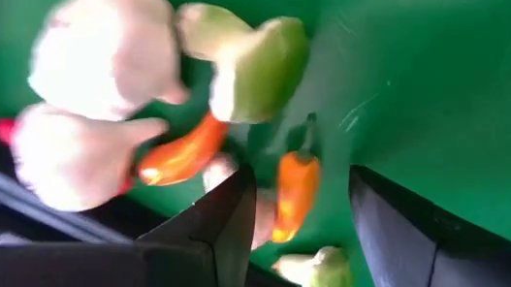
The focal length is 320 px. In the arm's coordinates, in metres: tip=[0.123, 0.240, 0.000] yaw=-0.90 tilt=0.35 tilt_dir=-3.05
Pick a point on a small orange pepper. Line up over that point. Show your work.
Small orange pepper: at (294, 192)
Spot straight below the gripper: (304, 178)
Offset right in the picture ≈ -0.003 m
Offset up in the picture ≈ 0.000 m
Picture right, in the arm's axes = (cos(yaw), sin(yaw)) = (cos(-0.90), sin(-0.90)) = (0.622, -0.783)
Picture up, in the arm's axes = (-sin(yaw), cos(yaw)) = (0.783, 0.622)
Move = offset right × picture right + offset up × picture up = -0.003 × (0.622, -0.783) + 0.000 × (0.783, 0.622) = (-0.002, 0.002) m
Goal = tip + move = (0.123, 0.240) + (-0.002, 0.002) = (0.121, 0.242) m
Distance to move = √((-0.002)² + 0.002²) = 0.003 m
Already lined up (within 0.02 m)? 0.003 < 0.02, so yes
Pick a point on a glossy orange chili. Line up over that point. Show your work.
Glossy orange chili: at (180, 153)
Spot straight below the gripper: (304, 178)
Offset right in the picture ≈ -0.041 m
Offset up in the picture ≈ 0.011 m
Picture right, in the arm's axes = (cos(yaw), sin(yaw)) = (cos(-0.90), sin(-0.90)) = (0.622, -0.783)
Picture up, in the arm's axes = (-sin(yaw), cos(yaw)) = (0.783, 0.622)
Move = offset right × picture right + offset up × picture up = -0.041 × (0.622, -0.783) + 0.011 × (0.783, 0.622) = (-0.017, 0.039) m
Goal = tip + move = (0.123, 0.240) + (-0.017, 0.039) = (0.106, 0.279) m
Distance to move = √((-0.017)² + 0.039²) = 0.043 m
Already lined up (within 0.02 m)? 0.043 ≥ 0.02, so no
